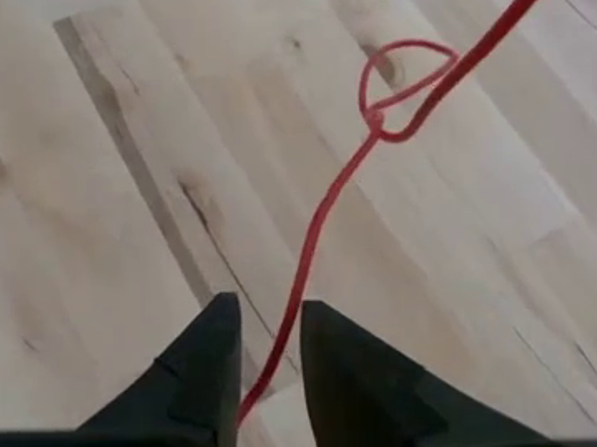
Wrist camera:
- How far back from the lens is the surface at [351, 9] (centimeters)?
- 28.4 cm.
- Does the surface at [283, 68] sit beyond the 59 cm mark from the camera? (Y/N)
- N.
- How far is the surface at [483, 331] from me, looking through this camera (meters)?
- 0.233 m.
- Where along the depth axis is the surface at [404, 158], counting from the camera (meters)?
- 0.257 m.
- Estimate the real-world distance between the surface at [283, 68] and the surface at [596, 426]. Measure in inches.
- 7.9 in.
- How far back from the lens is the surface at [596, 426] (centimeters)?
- 22.9 cm.
